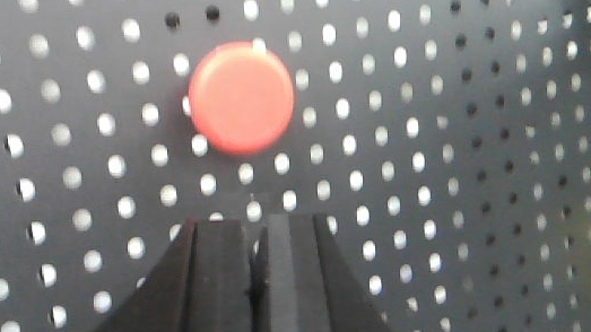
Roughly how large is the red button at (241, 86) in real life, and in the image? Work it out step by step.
Actual size ≈ 4.1 cm
Endpoints: (241, 42), (241, 154)
Size in the image = 154 − 42 = 112 px
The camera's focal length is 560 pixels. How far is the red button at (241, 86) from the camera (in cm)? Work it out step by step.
Distance from the camera = focal length × actual size ÷ size in the image = 560 × 4.1 ÷ 112 = 20.5 cm
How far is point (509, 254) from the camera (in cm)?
28.2
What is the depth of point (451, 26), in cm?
25.4
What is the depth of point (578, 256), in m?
0.300
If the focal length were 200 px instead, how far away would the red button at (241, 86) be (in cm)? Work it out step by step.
Distance from the camera = focal length × actual size ÷ size in the image = 200 × 4.1 ÷ 112 = 7.3 cm
